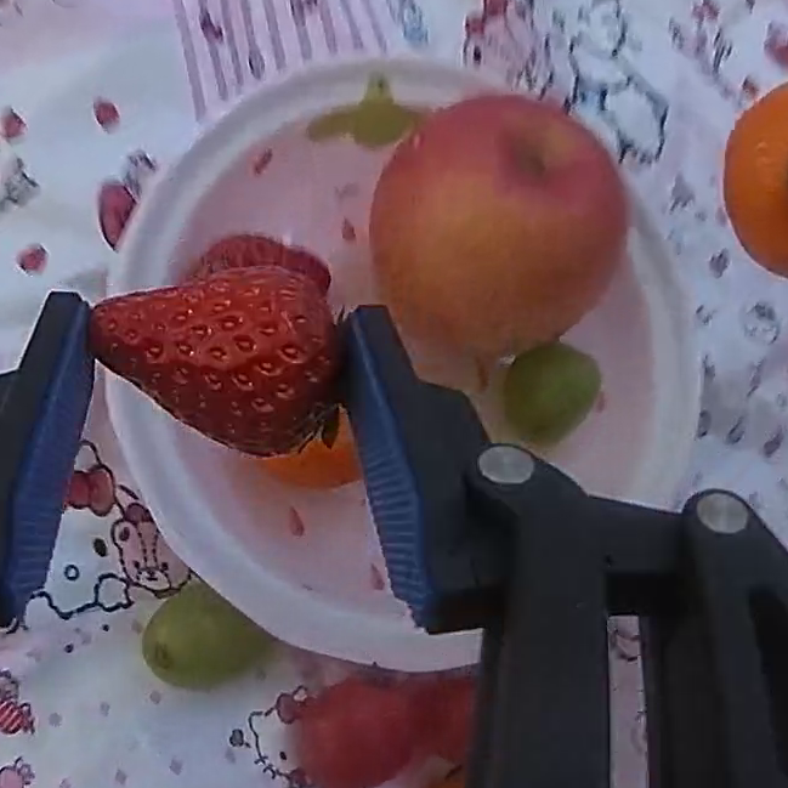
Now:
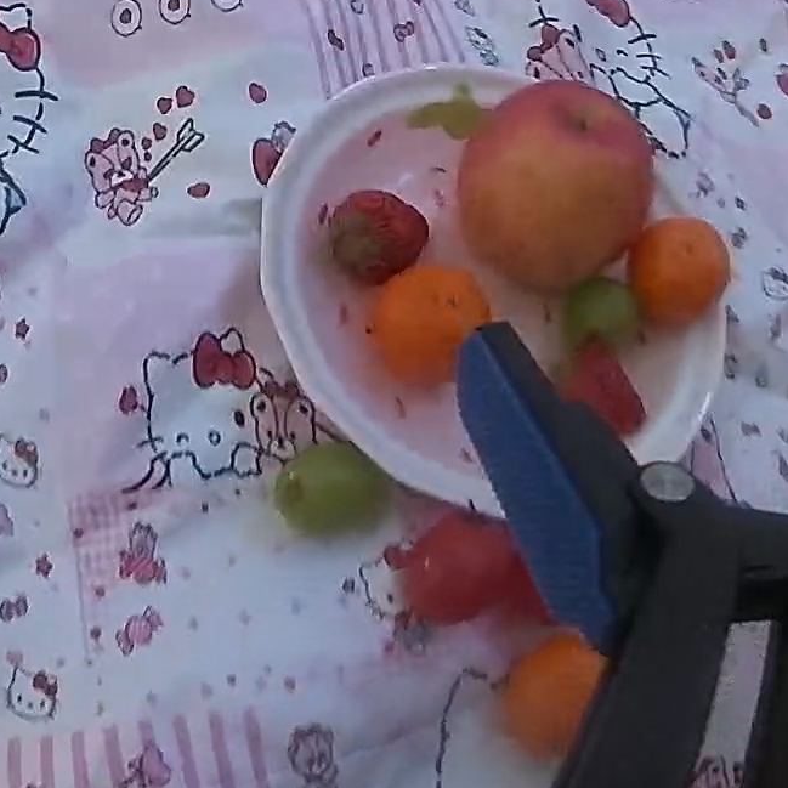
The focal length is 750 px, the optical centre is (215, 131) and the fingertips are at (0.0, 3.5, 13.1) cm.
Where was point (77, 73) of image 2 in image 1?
out of view
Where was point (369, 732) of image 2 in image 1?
out of view
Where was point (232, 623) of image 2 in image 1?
[107, 782]
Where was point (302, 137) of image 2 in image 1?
[165, 176]
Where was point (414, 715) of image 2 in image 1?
out of view
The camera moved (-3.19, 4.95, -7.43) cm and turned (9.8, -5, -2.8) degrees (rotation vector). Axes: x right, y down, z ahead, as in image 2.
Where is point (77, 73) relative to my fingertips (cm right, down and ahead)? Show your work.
Match in image 1: out of view, so can't triangulate
Depth ≈ 32.0 cm
Right of the camera = (x - centre x) × depth / focal length = (77 - 215) × 32.0 / 750 = -5.9 cm
Down from the camera = (y - centre y) × depth / focal length = (73 - 131) × 32.0 / 750 = -2.5 cm
From the fingertips = (right, down, depth) - fingertips = (-5.9, -2.5, 32.0) - (0.0, 3.5, 13.1) = (-5.9, -6.0, 18.9) cm
Would closing now pinch that exact spot? no
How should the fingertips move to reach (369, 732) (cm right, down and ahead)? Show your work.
Match in image 1: out of view, so can't triangulate
Depth ≈ 16.2 cm
Right of the camera ≈ 4.5 cm
Down from the camera ≈ 17.5 cm
From the fingertips = (right, down, depth) - fingertips = (4.5, 17.5, 16.2) - (0.0, 3.5, 13.1) = (4.5, 14.0, 3.1) cm
Would closing now pinch that exact spot? no
